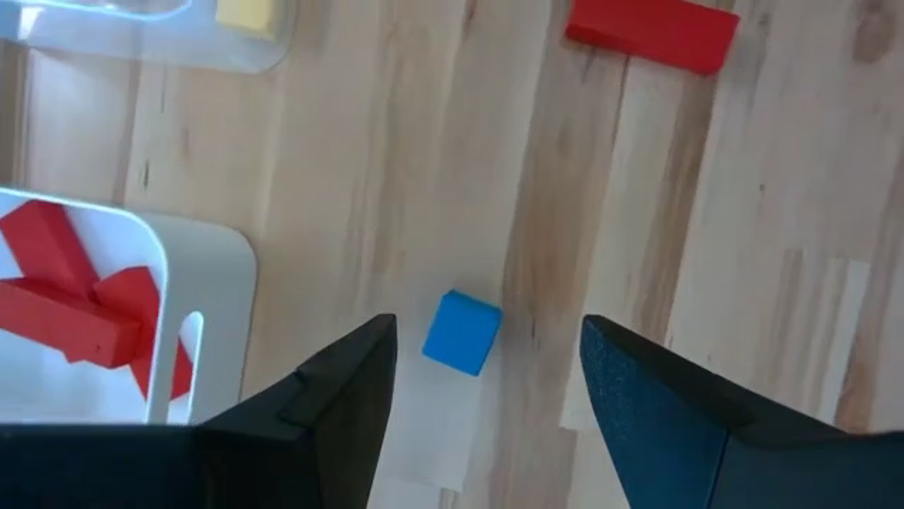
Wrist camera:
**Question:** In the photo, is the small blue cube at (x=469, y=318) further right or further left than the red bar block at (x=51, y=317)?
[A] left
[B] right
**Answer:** B

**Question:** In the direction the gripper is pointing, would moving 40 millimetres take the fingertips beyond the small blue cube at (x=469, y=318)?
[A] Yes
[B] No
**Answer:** B

